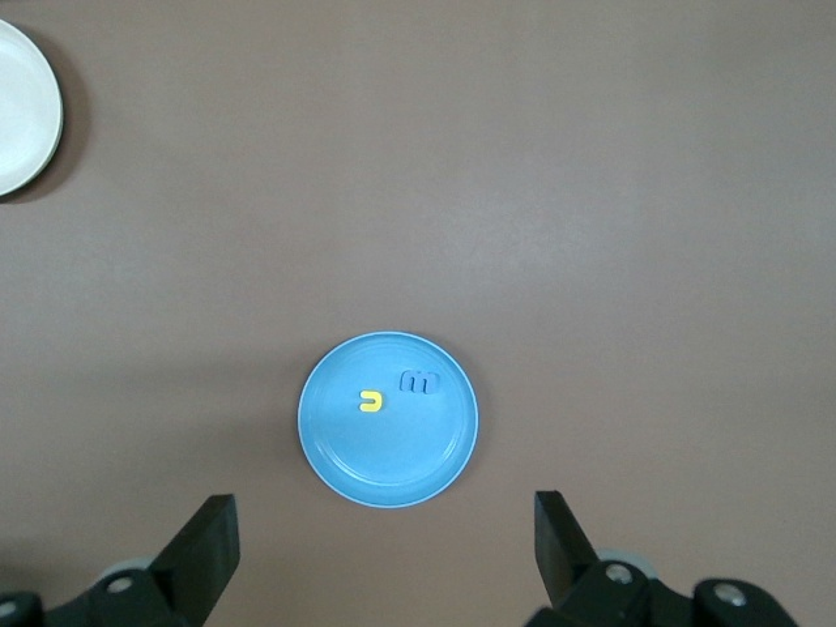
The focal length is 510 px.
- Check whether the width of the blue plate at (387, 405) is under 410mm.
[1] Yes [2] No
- 1
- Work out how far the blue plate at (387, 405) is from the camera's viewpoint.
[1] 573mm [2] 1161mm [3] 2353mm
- 1
